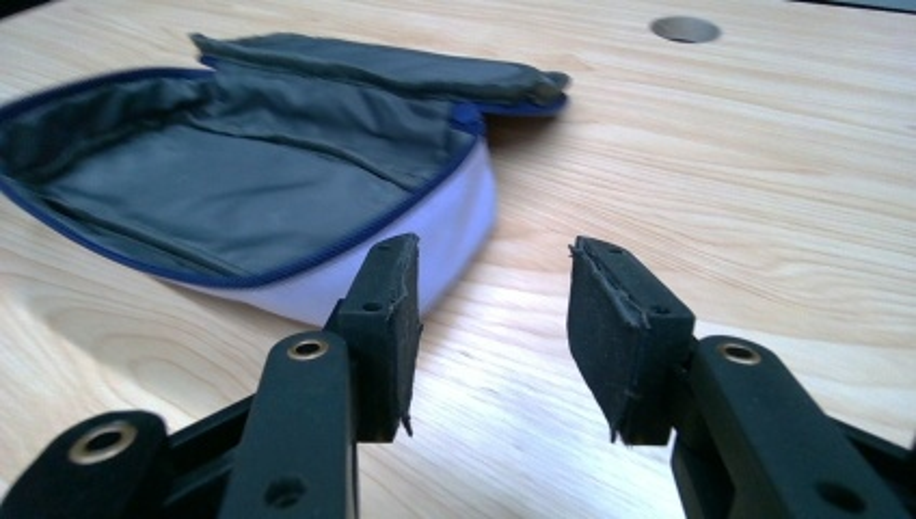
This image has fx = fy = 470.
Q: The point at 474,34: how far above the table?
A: 0 mm
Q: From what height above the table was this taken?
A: 146 mm
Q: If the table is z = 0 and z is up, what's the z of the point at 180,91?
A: 24 mm
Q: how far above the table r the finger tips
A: 57 mm
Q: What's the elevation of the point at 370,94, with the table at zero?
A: 34 mm
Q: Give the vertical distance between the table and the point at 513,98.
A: 41 mm
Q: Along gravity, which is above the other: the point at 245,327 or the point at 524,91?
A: The point at 524,91
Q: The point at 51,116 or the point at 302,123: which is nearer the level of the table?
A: The point at 302,123
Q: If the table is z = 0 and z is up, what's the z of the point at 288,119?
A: 16 mm
